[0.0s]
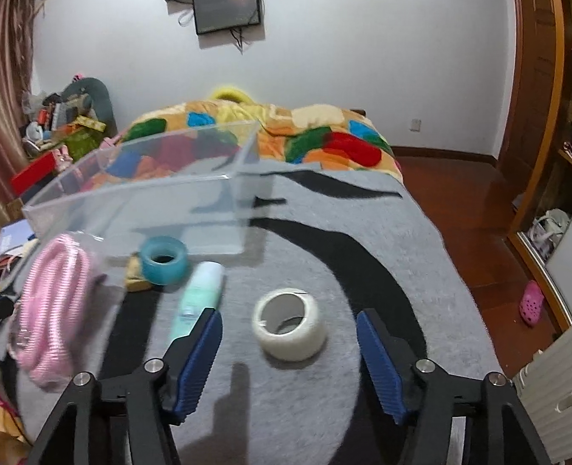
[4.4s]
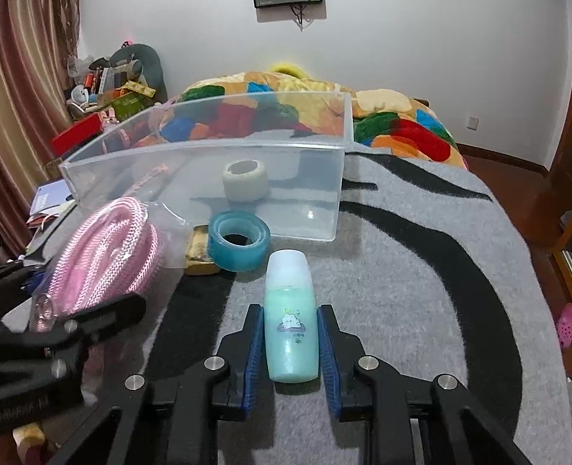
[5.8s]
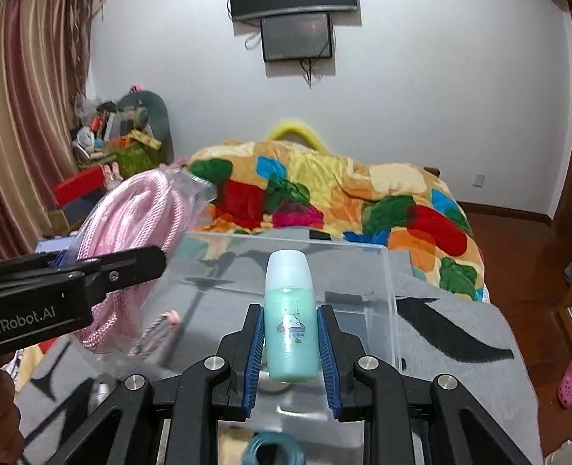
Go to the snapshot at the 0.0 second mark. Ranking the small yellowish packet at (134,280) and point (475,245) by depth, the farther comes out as point (475,245).
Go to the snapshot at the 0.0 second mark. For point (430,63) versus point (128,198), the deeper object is point (430,63).
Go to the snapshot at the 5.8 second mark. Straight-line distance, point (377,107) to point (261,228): 1195 mm.
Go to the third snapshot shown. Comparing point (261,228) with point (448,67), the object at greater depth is point (448,67).
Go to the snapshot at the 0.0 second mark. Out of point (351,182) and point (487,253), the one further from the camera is point (487,253).
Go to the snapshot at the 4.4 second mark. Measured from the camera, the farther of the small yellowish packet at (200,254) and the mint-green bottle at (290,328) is the small yellowish packet.
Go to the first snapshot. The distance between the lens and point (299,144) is 729 mm.
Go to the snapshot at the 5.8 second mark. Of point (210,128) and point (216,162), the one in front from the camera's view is point (216,162).
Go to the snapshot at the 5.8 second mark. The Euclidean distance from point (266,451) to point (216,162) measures 702 mm.
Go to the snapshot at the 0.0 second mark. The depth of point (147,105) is 1505 mm.
